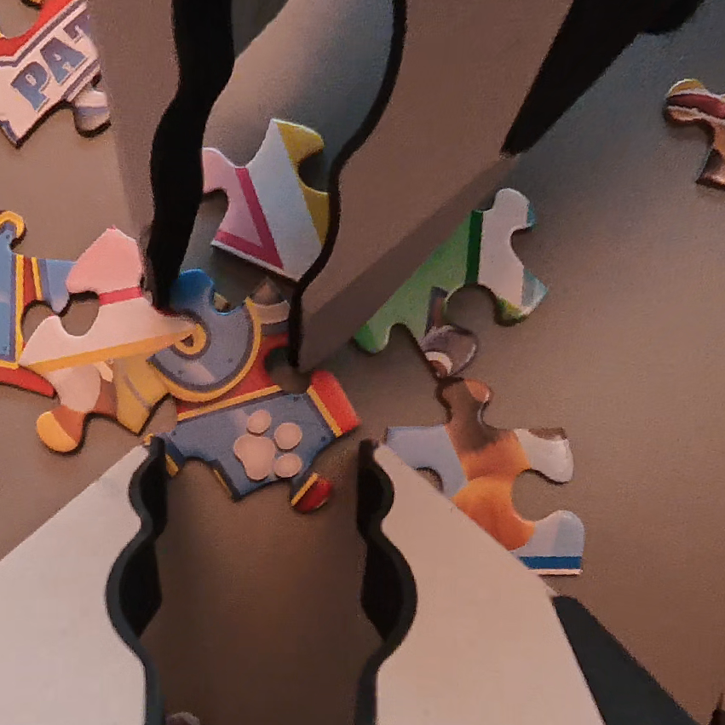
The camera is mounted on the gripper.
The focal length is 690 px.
<question>Is the separation between point [53, 154] and the camera under 200 mm?
1. No
2. Yes</question>
<answer>2</answer>
<question>What's the camera's distance to point [340, 47]?
1. 185 mm
2. 277 mm</question>
<answer>1</answer>
<question>I want to know how far point [268, 59] is from the camera.
1. 274 mm
2. 183 mm
3. 81 mm
4. 122 mm</question>
<answer>2</answer>
<question>Compute the depth of point [279, 232] in camera coordinates.
1. 168 mm
2. 111 mm
3. 254 mm</question>
<answer>1</answer>
<question>Is it point [678, 641] or point [408, 689] that's farther from the camera?
1. point [408, 689]
2. point [678, 641]</question>
<answer>2</answer>
<question>How far does point [685, 98] lie from the point of view of this shot?
1. 189 mm
2. 371 mm</question>
<answer>1</answer>
